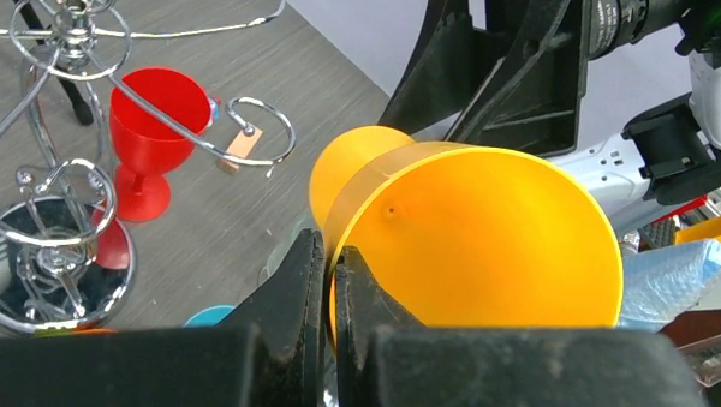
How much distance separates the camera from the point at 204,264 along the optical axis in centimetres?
57.1

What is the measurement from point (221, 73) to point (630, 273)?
652 mm

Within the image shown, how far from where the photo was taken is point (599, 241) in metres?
0.157

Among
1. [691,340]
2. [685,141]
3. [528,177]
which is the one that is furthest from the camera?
[691,340]

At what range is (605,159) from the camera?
553mm

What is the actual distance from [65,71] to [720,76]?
45.1 centimetres

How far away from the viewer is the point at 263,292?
3.92 inches

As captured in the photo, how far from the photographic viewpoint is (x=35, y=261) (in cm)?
47.3

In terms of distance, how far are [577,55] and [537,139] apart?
0.050 meters

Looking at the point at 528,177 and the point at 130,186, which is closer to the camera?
the point at 528,177

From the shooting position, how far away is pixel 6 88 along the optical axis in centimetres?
55.5

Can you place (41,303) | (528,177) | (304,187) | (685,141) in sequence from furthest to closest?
(304,187) > (685,141) > (41,303) > (528,177)

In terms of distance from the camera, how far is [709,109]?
45.5 centimetres

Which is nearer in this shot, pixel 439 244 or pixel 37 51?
pixel 439 244

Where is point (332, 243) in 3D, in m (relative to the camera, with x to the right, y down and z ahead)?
(-0.007, 0.010, 0.133)

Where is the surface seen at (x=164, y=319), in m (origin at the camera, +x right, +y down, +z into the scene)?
(-0.200, 0.118, 0.524)

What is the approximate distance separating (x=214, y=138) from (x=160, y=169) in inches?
7.12

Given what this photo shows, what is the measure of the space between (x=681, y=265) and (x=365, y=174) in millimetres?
718

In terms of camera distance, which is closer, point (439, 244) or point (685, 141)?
point (439, 244)

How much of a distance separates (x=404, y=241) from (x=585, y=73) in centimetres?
15.2

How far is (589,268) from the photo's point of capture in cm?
16.1

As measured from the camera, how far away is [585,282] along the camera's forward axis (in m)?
0.163

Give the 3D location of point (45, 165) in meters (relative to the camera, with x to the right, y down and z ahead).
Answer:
(-0.334, -0.041, 0.534)
